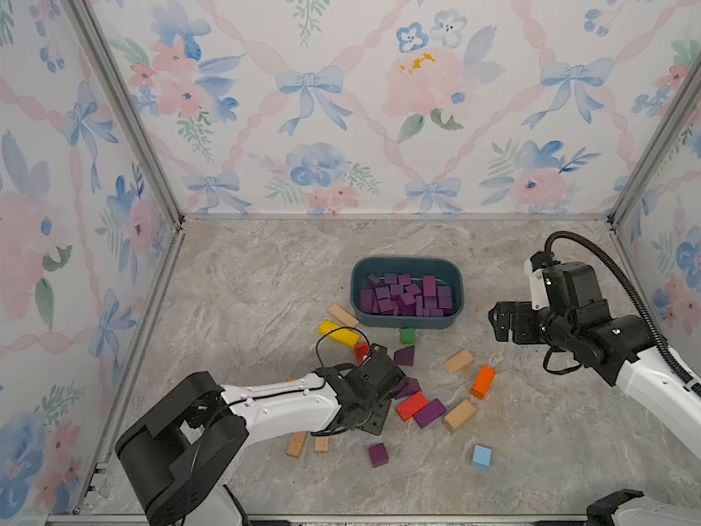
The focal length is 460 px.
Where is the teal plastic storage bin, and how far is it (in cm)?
(406, 292), 104.1 cm
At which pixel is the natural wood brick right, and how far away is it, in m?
(464, 359), 0.965 m
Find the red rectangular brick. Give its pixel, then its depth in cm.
(406, 409), 89.7 cm
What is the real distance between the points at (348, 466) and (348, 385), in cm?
27.4
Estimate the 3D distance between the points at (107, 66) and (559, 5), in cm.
87.6
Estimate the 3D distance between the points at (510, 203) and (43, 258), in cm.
104.3
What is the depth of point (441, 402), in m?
0.910
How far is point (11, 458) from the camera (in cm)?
69.8
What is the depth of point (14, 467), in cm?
70.5
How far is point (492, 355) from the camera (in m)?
0.983
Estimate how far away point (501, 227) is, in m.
1.217
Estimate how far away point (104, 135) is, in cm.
95.0
